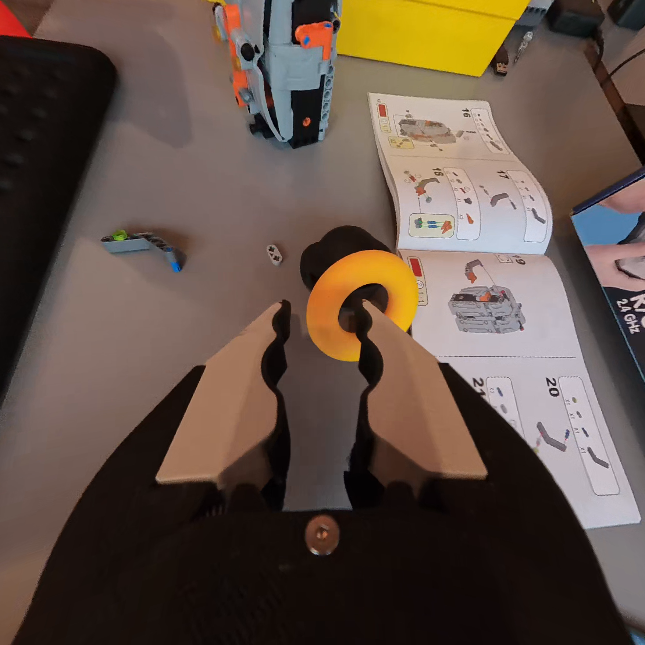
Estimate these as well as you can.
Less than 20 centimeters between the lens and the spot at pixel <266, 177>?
No.
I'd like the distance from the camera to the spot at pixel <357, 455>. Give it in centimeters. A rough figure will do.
It's roughly 17 centimeters from the lens.
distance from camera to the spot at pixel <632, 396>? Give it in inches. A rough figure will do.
8 inches or so.
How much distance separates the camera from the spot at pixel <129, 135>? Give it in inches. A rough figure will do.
9 inches from the camera.
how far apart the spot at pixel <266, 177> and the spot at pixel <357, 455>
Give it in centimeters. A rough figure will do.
I get 22 centimeters.
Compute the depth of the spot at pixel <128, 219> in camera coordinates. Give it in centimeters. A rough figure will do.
The depth is 21 centimeters.
